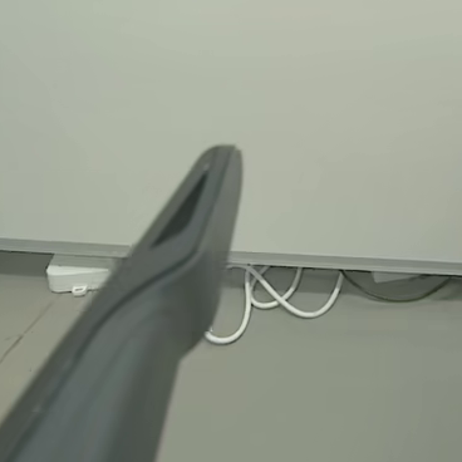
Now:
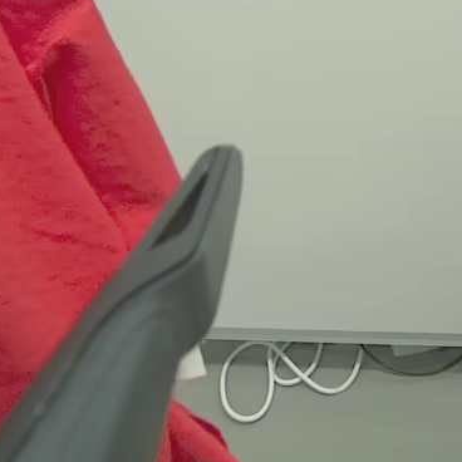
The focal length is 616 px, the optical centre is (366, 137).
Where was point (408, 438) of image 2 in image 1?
[386, 363]
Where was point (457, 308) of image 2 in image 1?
[441, 238]
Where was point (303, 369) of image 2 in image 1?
[281, 293]
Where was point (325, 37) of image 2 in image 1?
out of view
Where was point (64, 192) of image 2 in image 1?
moved
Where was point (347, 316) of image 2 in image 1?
[327, 241]
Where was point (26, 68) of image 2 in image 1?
moved
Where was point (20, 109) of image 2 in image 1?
moved
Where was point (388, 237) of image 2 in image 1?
[372, 162]
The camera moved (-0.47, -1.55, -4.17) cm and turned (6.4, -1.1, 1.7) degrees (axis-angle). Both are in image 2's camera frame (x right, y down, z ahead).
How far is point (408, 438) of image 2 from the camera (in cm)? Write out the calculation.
Match in image 1: (386, 363)
Lens distortion: small
Without the rotation = (386, 363) rotated by (-6.4, 1.1, -1.7) degrees = (407, 444)
Parallax in y = 444 - 438 = 6 px, too small to triangulate
Depth by eye ≈ 75.8 cm
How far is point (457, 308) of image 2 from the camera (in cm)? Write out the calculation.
Match in image 1: (441, 238)
Lens distortion: small
Without the rotation = (441, 238) rotated by (-6.4, 1.1, -1.7) degrees = (459, 308)
Parallax in x = 459 - 457 = 2 px, too small to triangulate
Depth by eye ≈ 80.4 cm
